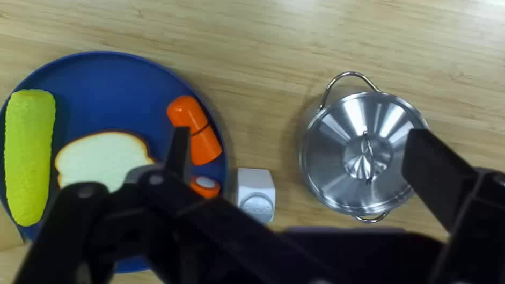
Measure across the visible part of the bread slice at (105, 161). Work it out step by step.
True size ~ 9.4 cm
Edge pixels: (56, 170), (147, 154)
Apparent size = sqrt((147 - 56)**2 + (170 - 154)**2) = 92 px
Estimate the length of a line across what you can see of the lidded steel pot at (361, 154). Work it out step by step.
True size ~ 12.1 cm
Edge pixels: (327, 207), (396, 96)
Apparent size = sqrt((396 - 327)**2 + (207 - 96)**2) = 131 px
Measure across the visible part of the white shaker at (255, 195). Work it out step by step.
True size ~ 3.6 cm
Edge pixels: (237, 195), (275, 196)
Apparent size = sqrt((275 - 237)**2 + (196 - 195)**2) = 38 px
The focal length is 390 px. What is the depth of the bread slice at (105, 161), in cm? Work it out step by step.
Distance = focal length * true size / apparent size = 390 * 9.4 / 92 = 39.8 cm
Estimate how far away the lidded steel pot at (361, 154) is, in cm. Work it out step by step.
Distance = focal length * true size / apparent size = 390 * 12.1 / 131 = 36.0 cm
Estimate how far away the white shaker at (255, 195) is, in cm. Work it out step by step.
Distance = focal length * true size / apparent size = 390 * 3.6 / 38 = 36.9 cm
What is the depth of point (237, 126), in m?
0.415
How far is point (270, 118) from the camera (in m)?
0.413
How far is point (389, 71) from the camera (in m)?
0.399
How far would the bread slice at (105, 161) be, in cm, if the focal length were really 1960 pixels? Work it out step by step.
Distance = focal length * true size / apparent size = 1960 * 9.4 / 92 = 200.3 cm
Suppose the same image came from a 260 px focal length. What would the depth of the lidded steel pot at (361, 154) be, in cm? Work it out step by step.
Distance = focal length * true size / apparent size = 260 * 12.1 / 131 = 24.0 cm
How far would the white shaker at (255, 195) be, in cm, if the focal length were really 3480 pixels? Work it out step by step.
Distance = focal length * true size / apparent size = 3480 * 3.6 / 38 = 329.7 cm
